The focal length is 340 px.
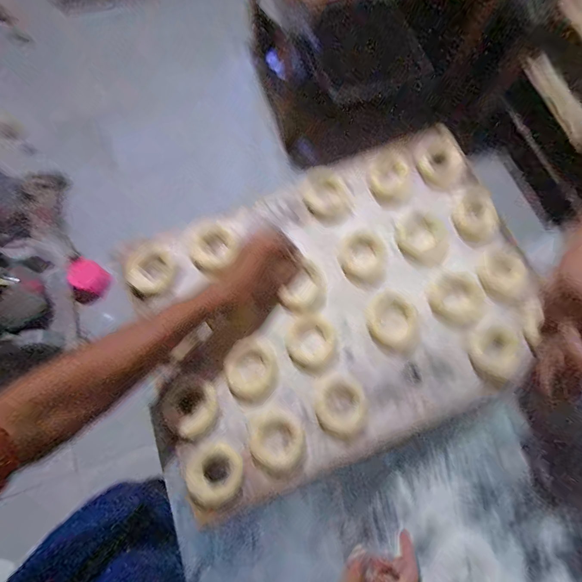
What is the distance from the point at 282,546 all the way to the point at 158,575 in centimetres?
16.1

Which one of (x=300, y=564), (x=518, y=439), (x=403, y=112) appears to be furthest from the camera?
(x=403, y=112)

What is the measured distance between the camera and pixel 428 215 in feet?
1.840

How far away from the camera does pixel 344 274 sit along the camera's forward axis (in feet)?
1.684

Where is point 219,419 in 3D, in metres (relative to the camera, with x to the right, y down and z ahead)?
(-0.098, 0.176, 0.460)

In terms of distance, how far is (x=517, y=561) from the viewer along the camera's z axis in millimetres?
434

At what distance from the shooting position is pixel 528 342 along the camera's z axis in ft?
1.610

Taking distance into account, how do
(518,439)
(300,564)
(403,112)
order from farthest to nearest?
(403,112)
(518,439)
(300,564)

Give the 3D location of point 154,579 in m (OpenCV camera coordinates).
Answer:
(-0.173, 0.366, 0.426)

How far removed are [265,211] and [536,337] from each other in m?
0.450

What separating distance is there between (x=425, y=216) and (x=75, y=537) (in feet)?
2.222

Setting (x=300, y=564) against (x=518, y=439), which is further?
(x=518, y=439)

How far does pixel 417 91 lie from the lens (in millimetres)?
542

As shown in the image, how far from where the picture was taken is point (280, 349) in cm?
48.4

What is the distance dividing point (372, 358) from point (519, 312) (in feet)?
0.769

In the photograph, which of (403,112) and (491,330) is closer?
(491,330)

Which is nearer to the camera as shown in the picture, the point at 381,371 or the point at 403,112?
the point at 381,371

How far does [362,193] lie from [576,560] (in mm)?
578

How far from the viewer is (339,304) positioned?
0.498 m

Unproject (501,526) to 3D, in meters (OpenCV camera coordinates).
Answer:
(0.278, 0.311, 0.444)

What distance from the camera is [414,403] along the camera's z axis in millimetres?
478

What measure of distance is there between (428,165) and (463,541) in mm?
557

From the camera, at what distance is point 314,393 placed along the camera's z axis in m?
0.471
